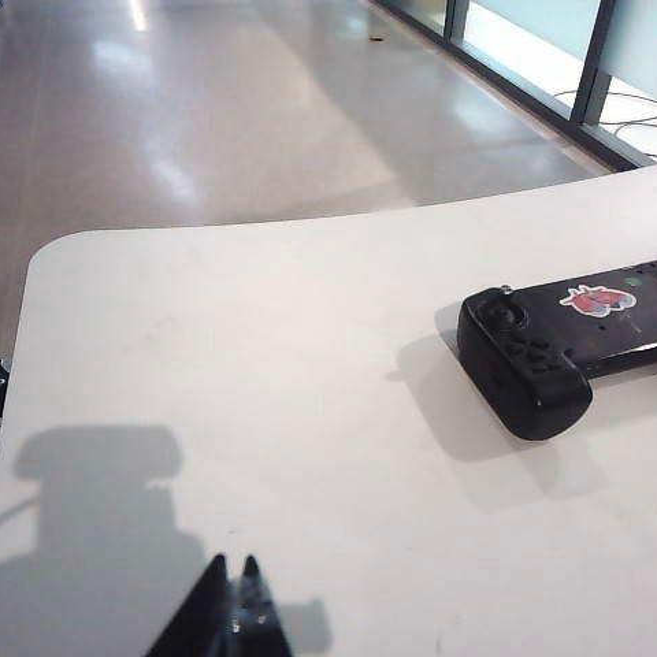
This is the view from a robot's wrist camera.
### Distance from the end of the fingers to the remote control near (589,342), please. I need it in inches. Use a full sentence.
The distance from the fingertips to the remote control near (589,342) is 14.4 inches.

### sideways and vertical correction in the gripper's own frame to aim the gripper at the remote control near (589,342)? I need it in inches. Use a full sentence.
The alignment correction needed for the remote control near (589,342) in the gripper's frame is 7.7 inches to the right and 4.8 inches down.

